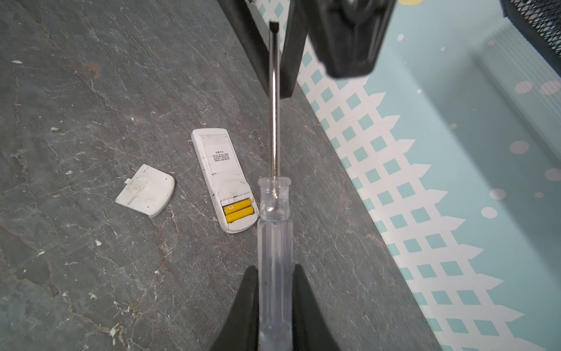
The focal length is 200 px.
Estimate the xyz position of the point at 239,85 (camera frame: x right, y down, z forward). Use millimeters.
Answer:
(-74, -156, 401)

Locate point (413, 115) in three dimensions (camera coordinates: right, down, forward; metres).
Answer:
(0.302, -0.108, 0.432)

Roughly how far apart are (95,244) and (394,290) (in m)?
0.52

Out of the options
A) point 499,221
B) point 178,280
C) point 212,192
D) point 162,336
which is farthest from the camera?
point 499,221

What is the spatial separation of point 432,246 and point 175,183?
54.9 cm

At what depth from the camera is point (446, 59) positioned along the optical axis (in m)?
0.38

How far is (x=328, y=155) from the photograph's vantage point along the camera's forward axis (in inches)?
19.43

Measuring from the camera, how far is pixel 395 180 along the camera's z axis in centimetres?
47.9

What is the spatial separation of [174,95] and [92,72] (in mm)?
93

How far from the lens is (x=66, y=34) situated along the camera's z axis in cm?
24.3

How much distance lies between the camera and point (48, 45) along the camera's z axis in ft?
0.74

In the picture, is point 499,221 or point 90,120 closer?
point 90,120

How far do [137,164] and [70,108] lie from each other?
0.09m

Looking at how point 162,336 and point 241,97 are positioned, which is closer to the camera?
point 162,336

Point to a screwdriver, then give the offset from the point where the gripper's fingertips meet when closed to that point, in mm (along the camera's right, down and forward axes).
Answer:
[275, 231], offset (1, -24, -7)

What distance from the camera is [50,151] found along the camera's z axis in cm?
18.9

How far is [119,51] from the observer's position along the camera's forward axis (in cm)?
27.5

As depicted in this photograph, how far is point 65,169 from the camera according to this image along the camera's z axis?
191mm

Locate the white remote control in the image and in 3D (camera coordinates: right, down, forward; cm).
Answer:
[218,164], at (-8.0, -0.5, 27.6)
